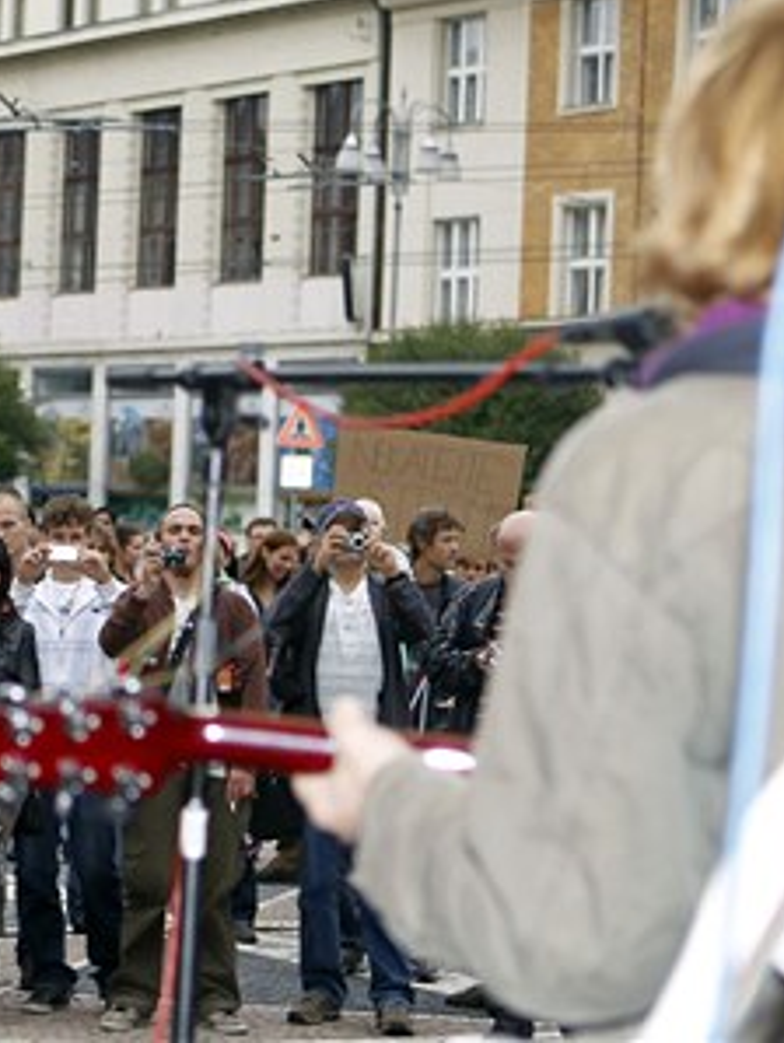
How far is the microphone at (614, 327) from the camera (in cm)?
394.1
